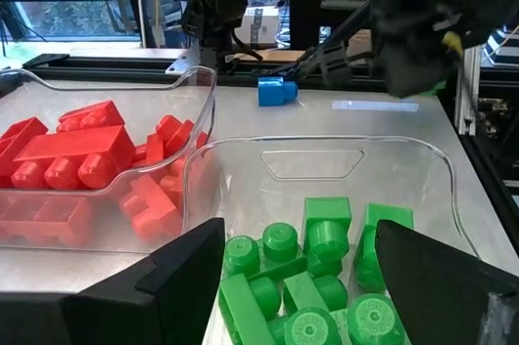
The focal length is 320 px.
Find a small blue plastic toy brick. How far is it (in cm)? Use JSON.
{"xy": [277, 92], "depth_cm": 46.8}
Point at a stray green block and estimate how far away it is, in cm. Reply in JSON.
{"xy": [328, 210], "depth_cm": 21.5}
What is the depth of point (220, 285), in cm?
20.2
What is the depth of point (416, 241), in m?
0.082
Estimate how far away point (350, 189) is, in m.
0.340
